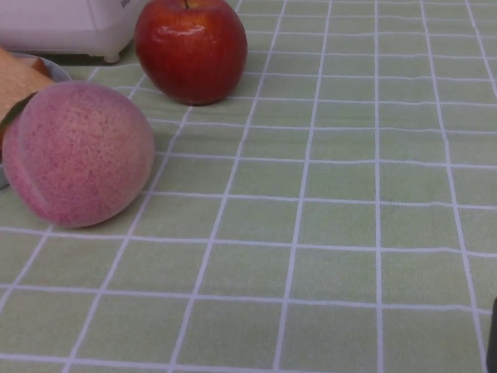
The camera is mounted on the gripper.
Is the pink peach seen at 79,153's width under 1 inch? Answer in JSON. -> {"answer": false}
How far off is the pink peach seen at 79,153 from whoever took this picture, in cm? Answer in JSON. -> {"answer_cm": 26.2}
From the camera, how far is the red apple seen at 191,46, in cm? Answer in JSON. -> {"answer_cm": 35.2}
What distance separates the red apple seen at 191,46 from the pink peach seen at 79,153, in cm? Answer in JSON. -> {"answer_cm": 12.7}
